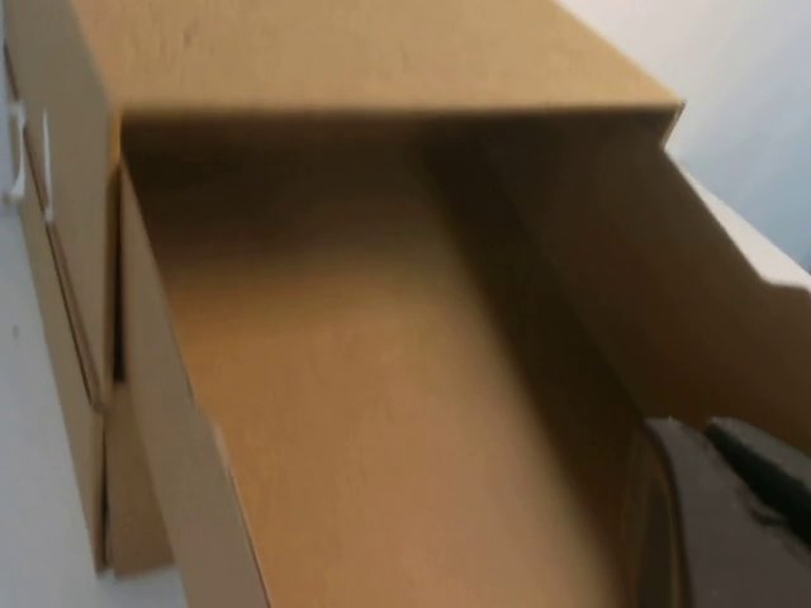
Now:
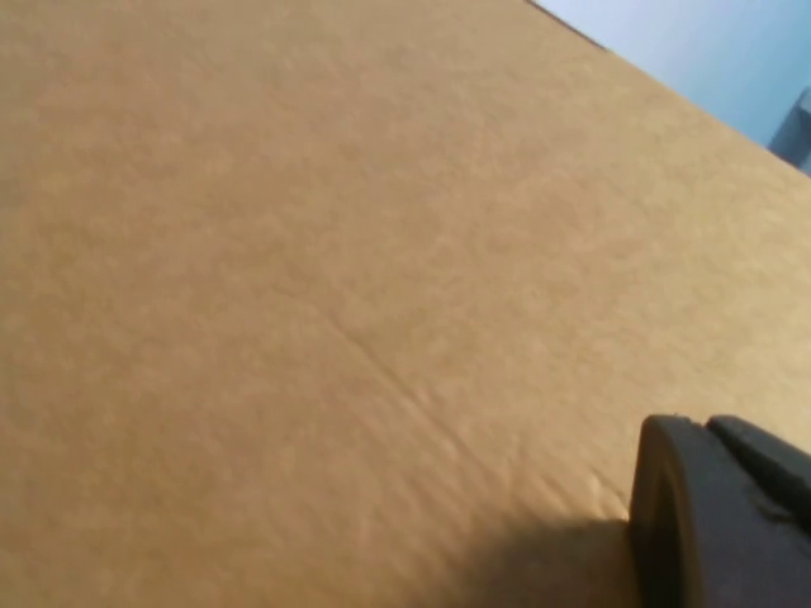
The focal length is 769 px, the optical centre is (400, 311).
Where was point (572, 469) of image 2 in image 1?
[404, 32]
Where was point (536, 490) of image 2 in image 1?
[386, 30]
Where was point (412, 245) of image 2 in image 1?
out of view
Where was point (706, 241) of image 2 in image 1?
[526, 16]
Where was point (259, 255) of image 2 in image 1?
out of view
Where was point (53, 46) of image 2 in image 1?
out of view
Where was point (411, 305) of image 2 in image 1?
out of view
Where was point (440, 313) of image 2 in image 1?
out of view
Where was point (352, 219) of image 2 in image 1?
out of view
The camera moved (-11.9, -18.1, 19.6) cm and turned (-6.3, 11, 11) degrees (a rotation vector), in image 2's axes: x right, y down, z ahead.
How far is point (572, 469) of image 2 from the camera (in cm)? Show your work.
Match in image 1: (404, 32)
Lens distortion: small
Corrected for the turn = (404, 32) rotated by (6.3, -11, -11) degrees = (186, -57)
Shift in y = -57 − 469 = -526 px
Pixels from centre = -57 − 311 = -368 px
Depth = (focal length × move down − pixels from centre × move ahead) / shift = (769 × (-18.1) − (-368) × 19.6) / (-526) = (-13918.9 − (-7212.8)) / (-526) = -6706.1 / (-526) = 12.7 cm
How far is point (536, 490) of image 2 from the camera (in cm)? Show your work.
Match in image 1: (386, 30)
Lens distortion: small
Corrected for the turn = (386, 30) rotated by (6.3, -11, -11) degrees = (165, -57)
Shift in y = -57 − 490 = -547 px
Pixels from centre = -57 − 311 = -368 px
Depth = (focal length × move down − pixels from centre × move ahead) / shift = (769 × (-18.1) − (-368) × 19.6) / (-547) = (-13918.9 − (-7212.8)) / (-547) = -6706.1 / (-547) = 12.3 cm
